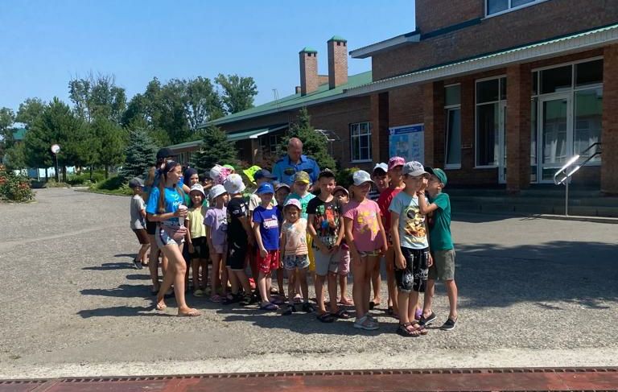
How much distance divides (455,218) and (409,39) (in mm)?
9187

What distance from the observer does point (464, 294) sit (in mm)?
6000

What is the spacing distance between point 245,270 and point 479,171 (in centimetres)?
1239

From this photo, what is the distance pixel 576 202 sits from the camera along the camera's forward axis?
451 inches

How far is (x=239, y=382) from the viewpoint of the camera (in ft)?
12.8

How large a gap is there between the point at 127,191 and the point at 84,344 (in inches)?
1067

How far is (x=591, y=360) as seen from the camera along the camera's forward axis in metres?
4.05

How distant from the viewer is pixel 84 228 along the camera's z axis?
1388 centimetres

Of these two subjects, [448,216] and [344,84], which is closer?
[448,216]

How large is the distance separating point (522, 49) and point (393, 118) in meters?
7.88

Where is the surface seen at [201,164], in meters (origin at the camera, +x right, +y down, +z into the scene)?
(-5.61, -1.64, 25.58)

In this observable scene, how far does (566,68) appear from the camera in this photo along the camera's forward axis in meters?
13.8

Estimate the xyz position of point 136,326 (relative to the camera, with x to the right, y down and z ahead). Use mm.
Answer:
(-1875, 1416, 5324)

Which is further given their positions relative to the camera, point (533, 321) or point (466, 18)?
point (466, 18)

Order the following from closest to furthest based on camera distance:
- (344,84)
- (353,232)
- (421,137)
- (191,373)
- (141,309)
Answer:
(191,373)
(353,232)
(141,309)
(421,137)
(344,84)

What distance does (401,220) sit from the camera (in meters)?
4.62

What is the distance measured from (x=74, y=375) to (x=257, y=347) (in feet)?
5.19

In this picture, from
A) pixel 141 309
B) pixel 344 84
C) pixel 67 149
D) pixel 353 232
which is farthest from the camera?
pixel 67 149

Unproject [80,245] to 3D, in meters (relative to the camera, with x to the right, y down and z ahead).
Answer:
(-4.99, 1.09, 10.71)

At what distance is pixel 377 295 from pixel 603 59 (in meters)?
10.6

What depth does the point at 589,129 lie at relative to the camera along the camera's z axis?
1359 cm

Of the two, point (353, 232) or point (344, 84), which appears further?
point (344, 84)

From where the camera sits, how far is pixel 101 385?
3.96m
